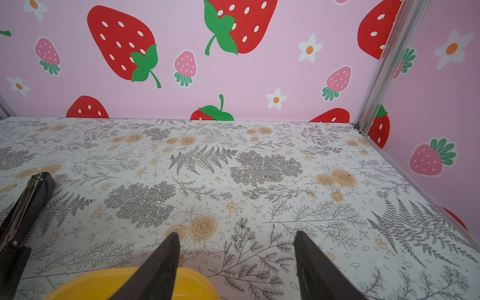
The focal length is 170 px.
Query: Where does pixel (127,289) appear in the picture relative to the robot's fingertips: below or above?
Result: below
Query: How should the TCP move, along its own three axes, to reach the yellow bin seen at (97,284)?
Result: left by 0.126m / down by 0.087m / forward by 0.023m
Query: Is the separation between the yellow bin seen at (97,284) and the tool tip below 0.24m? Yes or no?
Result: yes
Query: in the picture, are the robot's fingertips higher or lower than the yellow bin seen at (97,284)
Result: higher
